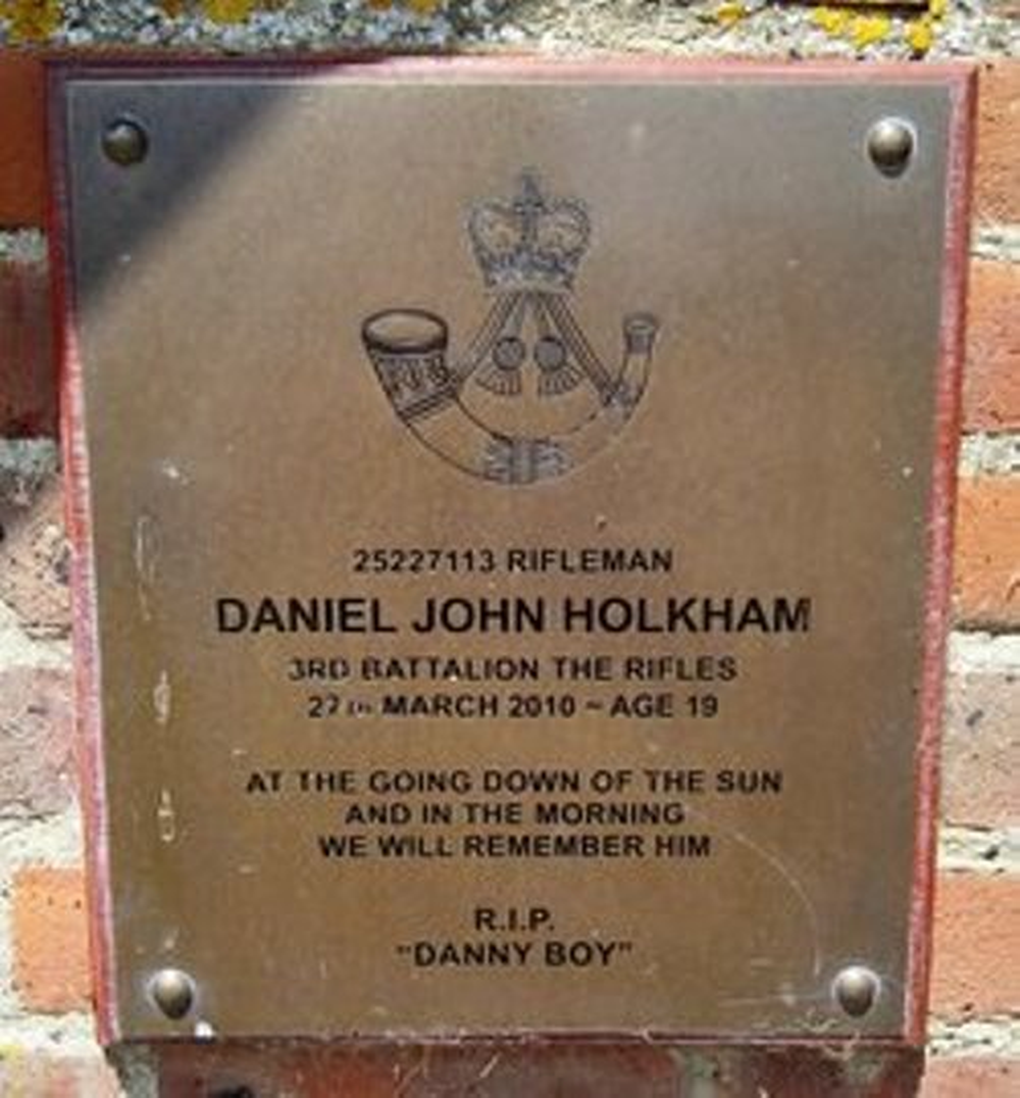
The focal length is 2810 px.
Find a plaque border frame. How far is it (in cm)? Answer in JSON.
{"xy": [559, 76], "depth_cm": 102.6}
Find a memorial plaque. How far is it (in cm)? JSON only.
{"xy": [511, 541], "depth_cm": 105.9}
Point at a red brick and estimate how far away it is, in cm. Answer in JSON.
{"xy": [52, 939], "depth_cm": 111.6}
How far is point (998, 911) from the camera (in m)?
1.105
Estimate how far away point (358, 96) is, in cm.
102.8
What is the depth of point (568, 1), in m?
1.042
